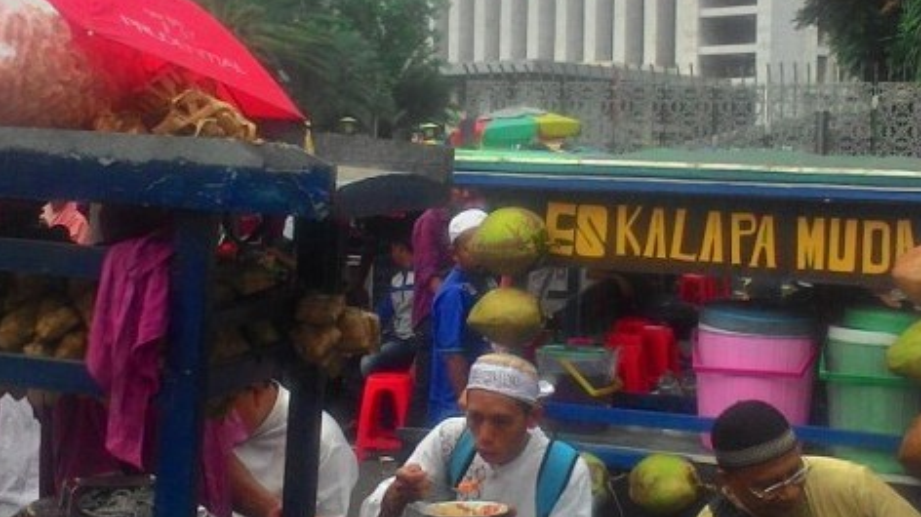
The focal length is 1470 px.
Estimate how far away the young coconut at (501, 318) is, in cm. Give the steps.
Endpoints: (468, 318), (544, 318)
Real span ≈ 27.3 cm
Apparent span = 544 − 468 = 76 px
Distance from the camera = focal length × real span / apparent span = 1470 × 27.3 / 76 = 528.0 cm
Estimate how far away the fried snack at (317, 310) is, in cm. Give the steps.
Endpoints: (296, 310), (346, 310)
Real span ≈ 11.5 cm
Apparent span = 346 − 296 = 50 px
Distance from the camera = focal length × real span / apparent span = 1470 × 11.5 / 50 = 338.1 cm
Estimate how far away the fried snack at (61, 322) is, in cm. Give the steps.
Endpoints: (35, 322), (83, 322)
Real span ≈ 9.5 cm
Apparent span = 83 − 35 = 48 px
Distance from the camera = focal length × real span / apparent span = 1470 × 9.5 / 48 = 290.9 cm
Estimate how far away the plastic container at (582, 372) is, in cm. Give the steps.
Endpoints: (537, 364), (616, 369)
Real span ≈ 31.0 cm
Apparent span = √((616 − 537)² + (369 − 364)²) = 79 px
Distance from the camera = focal length × real span / apparent span = 1470 × 31.0 / 79 = 576.8 cm
